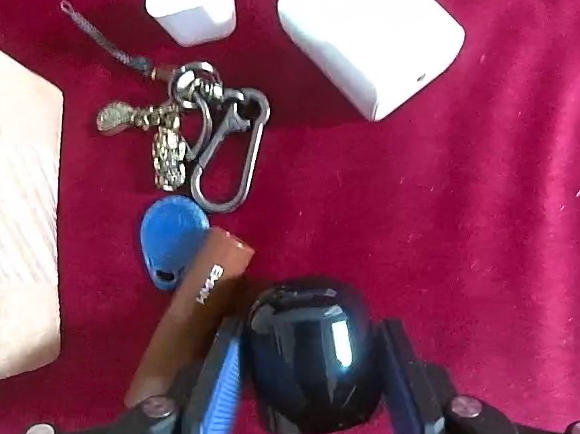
Which way should someone move the blue tag so it appears centred left-to-right in the photo, with the camera unchanged?
A: left
B: right
B
what's the camera-frame offset from the blue tag at [173, 225] to the carabiner at [233, 122] (left/right, up/down, forward/back)?
A: 2.1 cm to the left, 3.6 cm up, 0.1 cm back
B: 2.1 cm to the left, 3.6 cm down, 0.1 cm back
C: 2.1 cm to the right, 3.6 cm up, 0.1 cm back
D: 2.1 cm to the right, 3.6 cm down, 0.1 cm back
C
In camera-relative terms, what left/right, up/down and forward/back movement carries the carabiner at [233, 122] to the position of the brown cylinder at [203, 297]?
A: 0.7 cm to the left, 5.9 cm up, 1.2 cm back
B: 0.7 cm to the left, 5.9 cm down, 1.2 cm back
B
